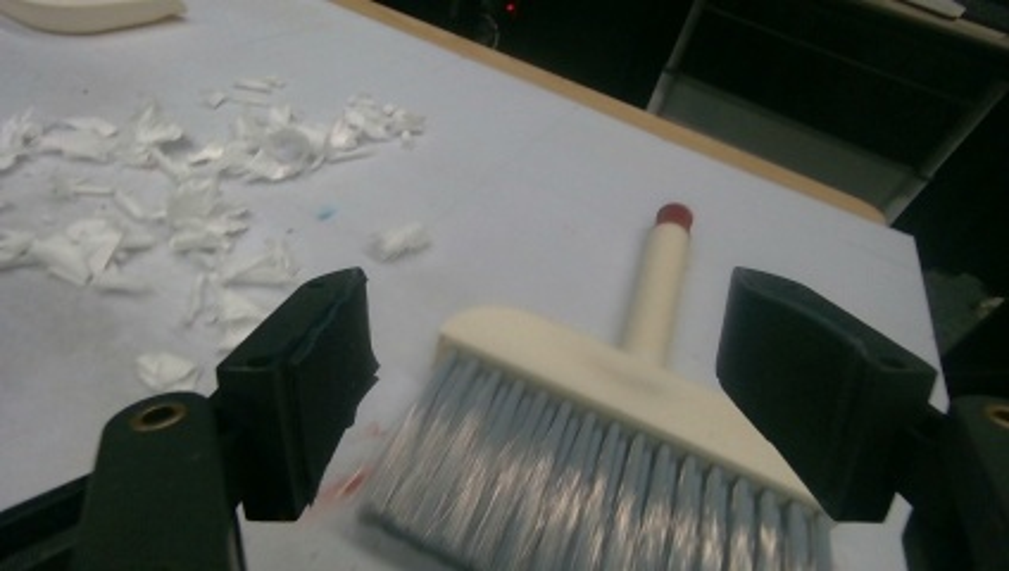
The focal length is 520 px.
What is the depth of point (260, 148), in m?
0.306
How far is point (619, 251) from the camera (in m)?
0.309
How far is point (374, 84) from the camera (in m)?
0.402
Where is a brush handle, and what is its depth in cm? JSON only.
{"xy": [650, 327], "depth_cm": 26.2}
